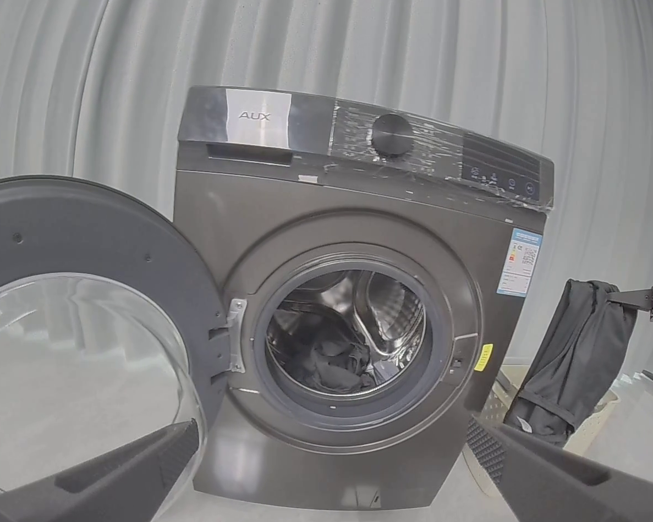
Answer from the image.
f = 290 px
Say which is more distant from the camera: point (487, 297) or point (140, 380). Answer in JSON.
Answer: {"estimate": "point (487, 297)"}
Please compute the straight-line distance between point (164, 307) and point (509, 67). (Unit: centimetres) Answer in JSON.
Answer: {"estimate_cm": 127.2}
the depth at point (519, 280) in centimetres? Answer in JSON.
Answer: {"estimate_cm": 42.9}
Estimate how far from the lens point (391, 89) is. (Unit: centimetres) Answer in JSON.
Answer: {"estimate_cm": 85.2}
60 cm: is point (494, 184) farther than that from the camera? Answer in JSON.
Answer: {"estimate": false}
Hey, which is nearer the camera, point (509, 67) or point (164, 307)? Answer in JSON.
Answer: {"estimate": "point (164, 307)"}
